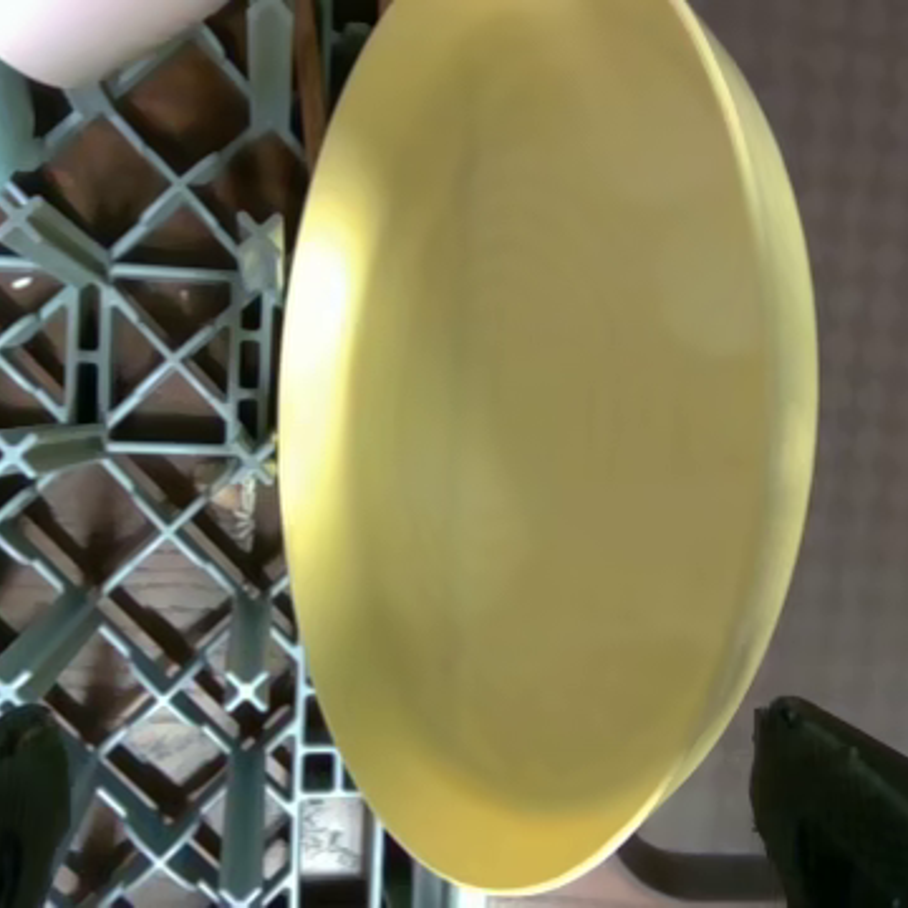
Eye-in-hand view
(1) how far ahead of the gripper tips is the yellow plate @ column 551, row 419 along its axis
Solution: Roughly 8.5 centimetres
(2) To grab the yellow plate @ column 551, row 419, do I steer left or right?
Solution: Right
